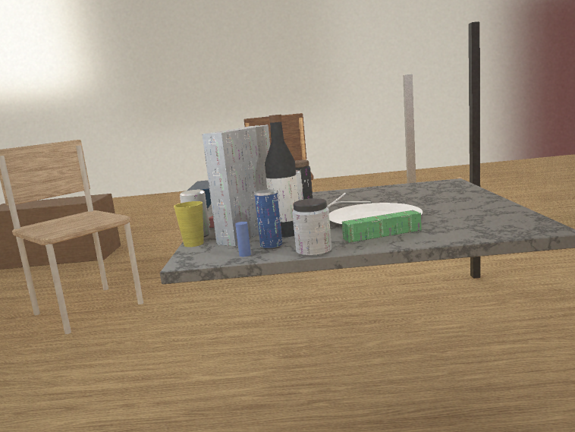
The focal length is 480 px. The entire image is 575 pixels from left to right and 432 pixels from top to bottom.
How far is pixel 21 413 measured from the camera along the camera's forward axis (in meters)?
1.641

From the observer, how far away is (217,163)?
1143 mm

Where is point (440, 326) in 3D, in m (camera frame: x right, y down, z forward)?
(0.618, 0.448, 1.960)

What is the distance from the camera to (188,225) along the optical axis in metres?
1.191

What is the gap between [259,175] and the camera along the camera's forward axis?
1258mm

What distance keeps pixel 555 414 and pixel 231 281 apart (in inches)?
67.06

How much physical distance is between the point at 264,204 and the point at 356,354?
951mm

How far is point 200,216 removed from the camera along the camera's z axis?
1.204m

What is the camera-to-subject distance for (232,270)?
104.3cm

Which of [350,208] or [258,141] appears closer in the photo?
[258,141]

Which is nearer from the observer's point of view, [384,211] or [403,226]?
[403,226]

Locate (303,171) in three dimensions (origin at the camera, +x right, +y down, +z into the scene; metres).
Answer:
(0.049, -0.131, 1.439)

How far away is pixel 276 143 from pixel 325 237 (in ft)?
0.939

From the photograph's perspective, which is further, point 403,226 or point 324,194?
point 324,194

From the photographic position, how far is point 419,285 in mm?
2385

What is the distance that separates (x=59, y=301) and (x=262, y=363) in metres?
1.025

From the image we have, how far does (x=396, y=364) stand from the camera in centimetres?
171.9
